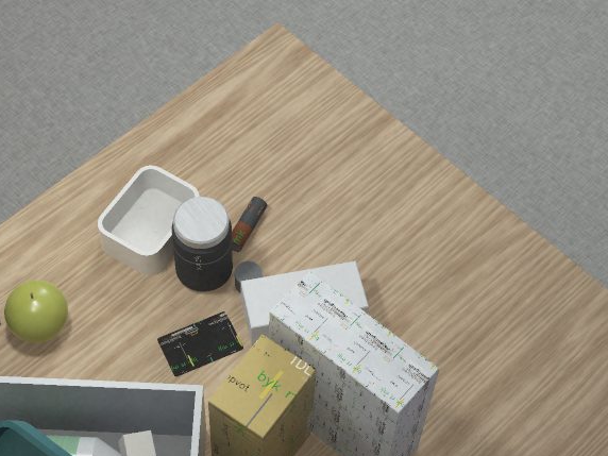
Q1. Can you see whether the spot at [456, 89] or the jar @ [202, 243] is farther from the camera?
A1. the spot at [456, 89]

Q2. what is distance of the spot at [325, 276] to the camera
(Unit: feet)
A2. approximately 5.0 feet

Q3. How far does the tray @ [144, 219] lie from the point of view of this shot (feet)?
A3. approximately 5.2 feet

